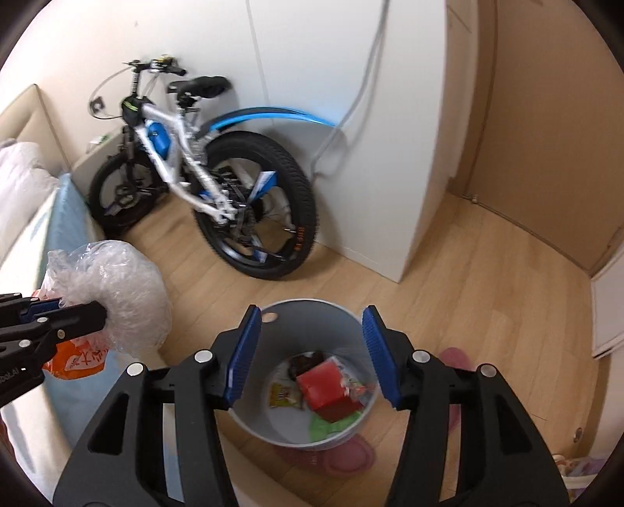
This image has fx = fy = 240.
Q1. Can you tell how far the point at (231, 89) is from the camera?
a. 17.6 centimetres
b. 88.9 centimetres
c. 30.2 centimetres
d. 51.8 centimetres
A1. d. 51.8 centimetres

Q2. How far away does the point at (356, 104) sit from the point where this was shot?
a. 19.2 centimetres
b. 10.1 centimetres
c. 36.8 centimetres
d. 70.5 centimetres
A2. c. 36.8 centimetres

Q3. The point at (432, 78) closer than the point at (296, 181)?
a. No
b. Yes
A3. b. Yes

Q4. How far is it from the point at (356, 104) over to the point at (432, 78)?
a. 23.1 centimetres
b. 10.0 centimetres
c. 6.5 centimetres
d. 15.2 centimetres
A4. d. 15.2 centimetres

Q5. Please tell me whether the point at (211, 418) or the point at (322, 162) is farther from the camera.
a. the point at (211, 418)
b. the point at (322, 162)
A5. b. the point at (322, 162)

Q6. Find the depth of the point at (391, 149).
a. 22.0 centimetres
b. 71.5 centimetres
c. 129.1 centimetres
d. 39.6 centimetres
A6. d. 39.6 centimetres

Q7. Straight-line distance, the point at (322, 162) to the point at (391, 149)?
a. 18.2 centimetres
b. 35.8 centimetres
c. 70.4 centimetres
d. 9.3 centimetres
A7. a. 18.2 centimetres

